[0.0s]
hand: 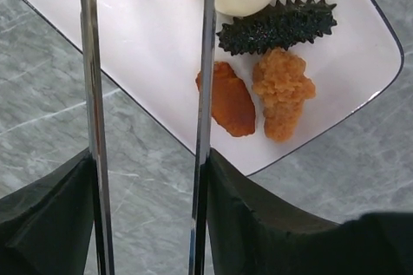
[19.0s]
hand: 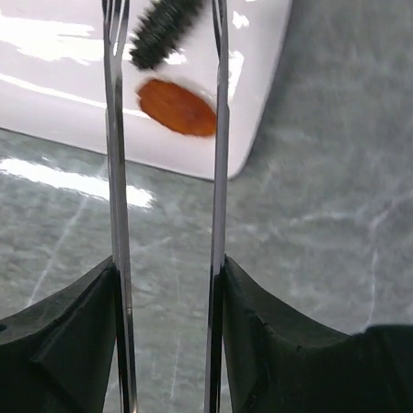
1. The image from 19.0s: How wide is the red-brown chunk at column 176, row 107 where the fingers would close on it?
1.2 inches.
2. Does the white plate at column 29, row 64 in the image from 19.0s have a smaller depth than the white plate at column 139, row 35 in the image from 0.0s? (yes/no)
No.
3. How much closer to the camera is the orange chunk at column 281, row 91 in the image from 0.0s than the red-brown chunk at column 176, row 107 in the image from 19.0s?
2.0 inches.
